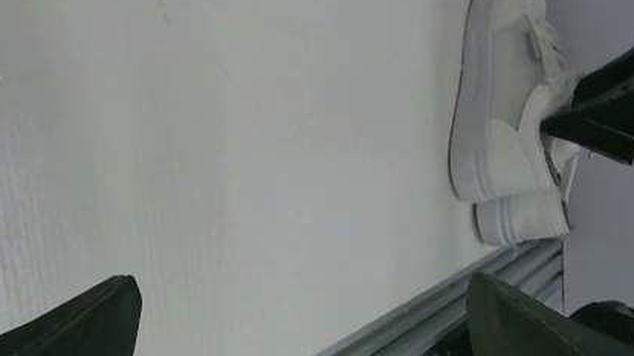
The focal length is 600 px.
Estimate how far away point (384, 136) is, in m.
0.432
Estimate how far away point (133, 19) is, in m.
0.255
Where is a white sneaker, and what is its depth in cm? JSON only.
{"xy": [514, 80], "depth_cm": 51.3}
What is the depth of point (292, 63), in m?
0.344
